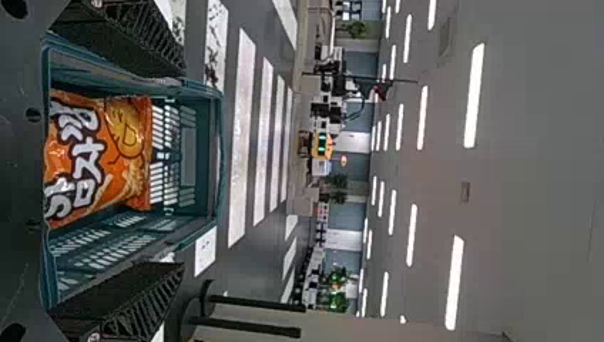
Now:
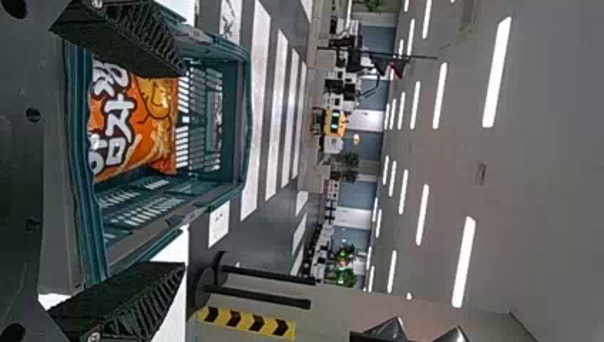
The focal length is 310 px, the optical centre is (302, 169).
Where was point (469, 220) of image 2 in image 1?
[457, 239]
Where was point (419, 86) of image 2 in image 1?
[402, 108]
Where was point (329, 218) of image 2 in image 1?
[320, 241]
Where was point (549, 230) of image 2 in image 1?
[533, 247]
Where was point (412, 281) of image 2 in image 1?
[405, 303]
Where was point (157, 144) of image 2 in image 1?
[129, 182]
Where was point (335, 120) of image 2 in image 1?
[322, 143]
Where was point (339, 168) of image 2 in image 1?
[328, 190]
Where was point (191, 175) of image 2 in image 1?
[166, 211]
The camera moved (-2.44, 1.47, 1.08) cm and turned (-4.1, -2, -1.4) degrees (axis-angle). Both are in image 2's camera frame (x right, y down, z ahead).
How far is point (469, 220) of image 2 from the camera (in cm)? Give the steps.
Same point in image 1: (457, 239)
Lens distortion: small
Corrected for the turn = (457, 239) rotated by (4.1, 2, 1.4) degrees = (467, 221)
Parallax in x = 467 - 469 = -2 px, too small to triangulate
Depth by eye ≈ 390.0 cm
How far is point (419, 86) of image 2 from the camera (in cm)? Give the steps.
Same point in image 1: (402, 108)
Lens distortion: small
Corrected for the turn = (402, 108) rotated by (4.1, 2, 1.4) degrees = (418, 86)
Parallax in x = 418 - 419 = -1 px, too small to triangulate
Depth by eye ≈ 798.6 cm
